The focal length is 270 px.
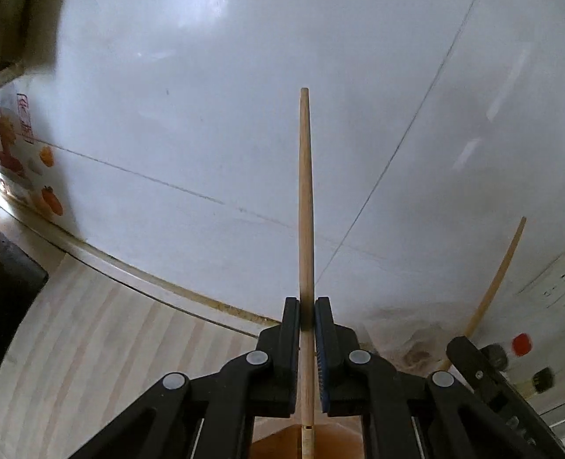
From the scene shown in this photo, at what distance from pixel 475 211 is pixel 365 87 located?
0.158 meters

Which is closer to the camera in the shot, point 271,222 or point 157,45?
point 157,45

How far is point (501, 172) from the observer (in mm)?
179

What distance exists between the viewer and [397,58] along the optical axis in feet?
0.496

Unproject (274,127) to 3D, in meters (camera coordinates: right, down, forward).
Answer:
(-0.007, -0.083, 0.207)

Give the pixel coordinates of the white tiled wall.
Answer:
(215, 90)

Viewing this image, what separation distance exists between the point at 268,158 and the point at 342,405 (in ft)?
0.653

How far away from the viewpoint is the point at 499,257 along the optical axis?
0.236 m

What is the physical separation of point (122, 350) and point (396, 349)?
0.388m

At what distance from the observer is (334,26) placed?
14.7 centimetres

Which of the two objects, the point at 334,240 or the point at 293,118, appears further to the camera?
the point at 334,240

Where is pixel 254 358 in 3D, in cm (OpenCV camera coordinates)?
(-0.9, 4.1, 7.9)

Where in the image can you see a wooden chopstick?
[305,209]

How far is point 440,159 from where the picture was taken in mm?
191

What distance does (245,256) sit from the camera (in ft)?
1.022

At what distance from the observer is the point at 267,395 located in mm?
68

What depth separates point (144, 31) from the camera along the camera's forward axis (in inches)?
6.42

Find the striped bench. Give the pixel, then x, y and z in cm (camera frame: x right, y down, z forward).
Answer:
(97,332), at (-29.5, 15.7, 32.7)

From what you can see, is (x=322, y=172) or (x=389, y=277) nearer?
(x=322, y=172)

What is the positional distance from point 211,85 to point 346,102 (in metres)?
0.109
